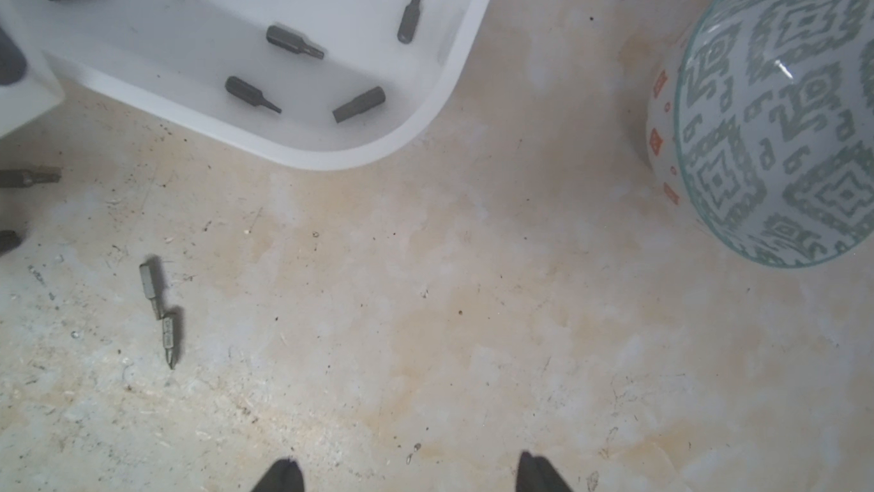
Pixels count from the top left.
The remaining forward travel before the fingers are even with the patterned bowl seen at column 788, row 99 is 157mm.
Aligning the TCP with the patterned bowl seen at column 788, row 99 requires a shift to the right.
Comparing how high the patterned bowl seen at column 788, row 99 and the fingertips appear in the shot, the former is higher.
